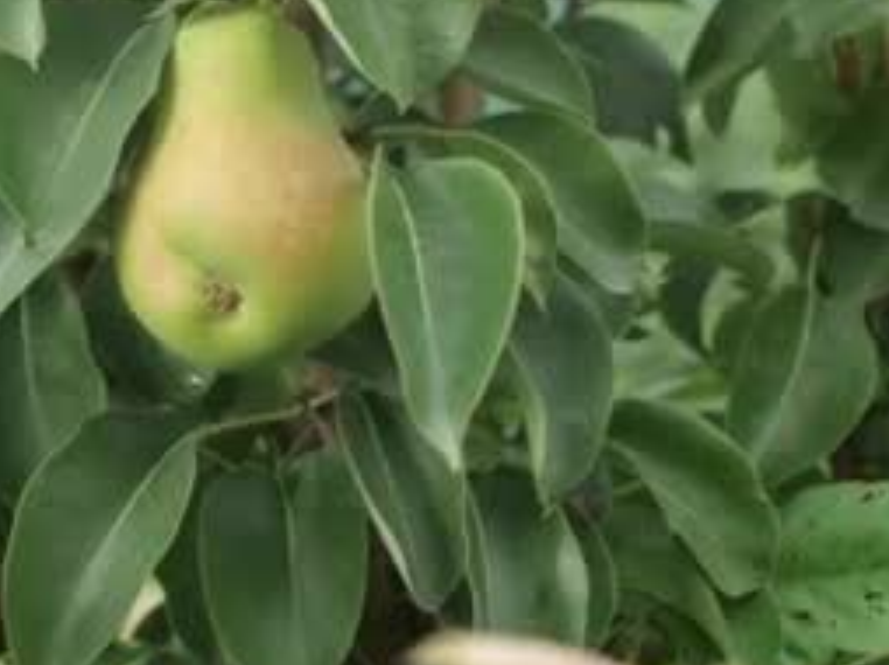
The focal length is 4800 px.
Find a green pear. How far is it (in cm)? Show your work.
Pixel: (246, 201)
Edge pixels: (239, 369), (246, 12)
Apparent size = √((246 − 239)² + (369 − 12)²) = 357 px
Real size ≈ 8.5 cm
Distance from the camera = focal length × real size / apparent size = 4800 × 8.5 / 357 = 114.3 cm
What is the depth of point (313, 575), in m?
1.181
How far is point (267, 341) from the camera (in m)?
1.142
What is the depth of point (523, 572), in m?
1.177
